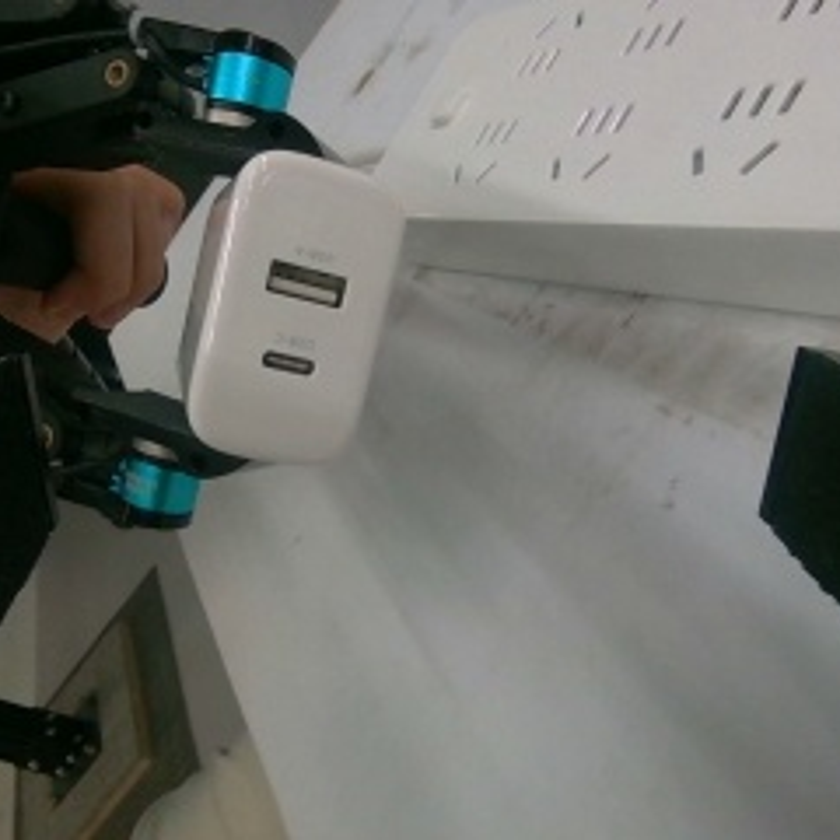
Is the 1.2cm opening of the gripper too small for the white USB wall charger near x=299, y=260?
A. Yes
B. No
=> A
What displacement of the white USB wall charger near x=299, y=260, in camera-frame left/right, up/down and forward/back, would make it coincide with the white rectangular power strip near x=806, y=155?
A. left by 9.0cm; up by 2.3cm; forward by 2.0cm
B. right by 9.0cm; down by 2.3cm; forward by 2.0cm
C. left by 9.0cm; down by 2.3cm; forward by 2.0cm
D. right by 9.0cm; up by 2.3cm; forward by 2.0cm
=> D
